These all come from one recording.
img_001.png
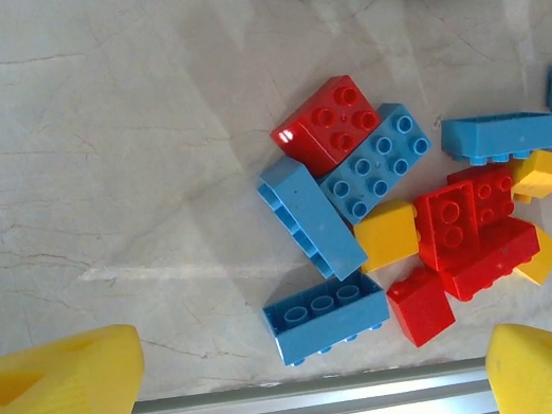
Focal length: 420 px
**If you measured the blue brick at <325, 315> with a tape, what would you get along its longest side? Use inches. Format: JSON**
{"estimate_in": 2.5}

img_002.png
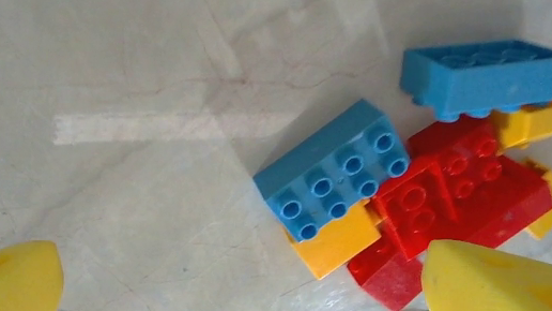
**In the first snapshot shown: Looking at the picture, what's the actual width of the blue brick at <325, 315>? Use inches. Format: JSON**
{"estimate_in": 1.4}

